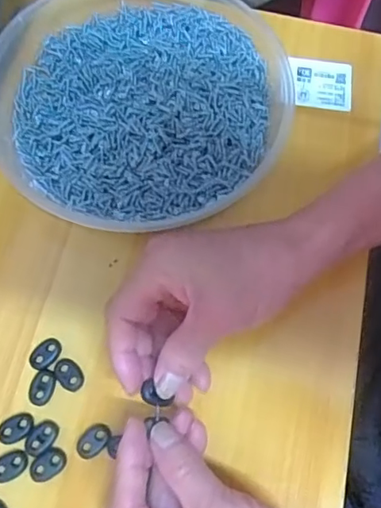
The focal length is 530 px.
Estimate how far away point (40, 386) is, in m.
0.340
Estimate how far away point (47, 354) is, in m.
0.350
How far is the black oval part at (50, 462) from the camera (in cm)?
32.4
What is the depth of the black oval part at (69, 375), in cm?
34.7
